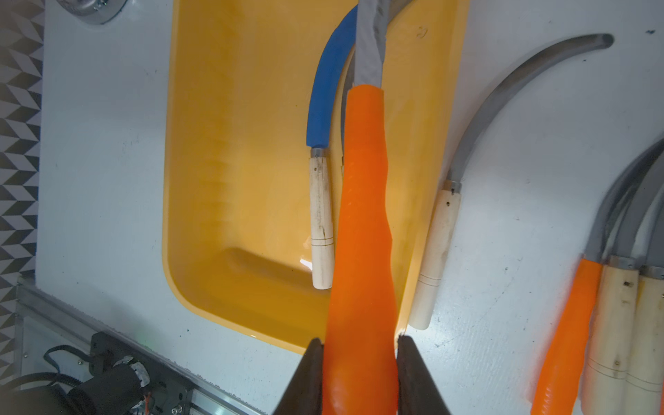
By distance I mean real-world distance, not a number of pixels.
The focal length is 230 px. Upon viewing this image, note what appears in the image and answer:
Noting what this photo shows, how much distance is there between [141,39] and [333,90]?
0.905ft

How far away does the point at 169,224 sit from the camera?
0.772 feet

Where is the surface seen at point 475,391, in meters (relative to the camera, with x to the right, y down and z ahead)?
(0.130, 0.158, 0.219)

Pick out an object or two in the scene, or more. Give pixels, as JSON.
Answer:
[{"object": "small sickle", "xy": [362, 215]}]

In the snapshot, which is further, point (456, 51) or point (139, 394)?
point (139, 394)

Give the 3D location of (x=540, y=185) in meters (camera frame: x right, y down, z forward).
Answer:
(0.172, -0.021, 0.197)

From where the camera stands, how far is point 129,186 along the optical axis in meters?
0.321

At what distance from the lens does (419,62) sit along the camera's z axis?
212 millimetres

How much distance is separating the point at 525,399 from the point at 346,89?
315 mm

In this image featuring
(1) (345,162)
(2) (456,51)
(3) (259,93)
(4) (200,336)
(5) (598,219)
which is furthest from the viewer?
(4) (200,336)

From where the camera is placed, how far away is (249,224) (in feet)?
0.885

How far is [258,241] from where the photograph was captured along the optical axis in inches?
10.57

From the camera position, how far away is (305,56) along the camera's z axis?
234mm

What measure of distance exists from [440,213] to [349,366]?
167mm

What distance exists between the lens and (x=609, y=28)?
178mm

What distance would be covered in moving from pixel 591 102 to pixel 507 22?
0.294 ft

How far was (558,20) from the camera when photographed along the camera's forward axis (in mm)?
185

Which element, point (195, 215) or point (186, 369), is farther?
point (186, 369)
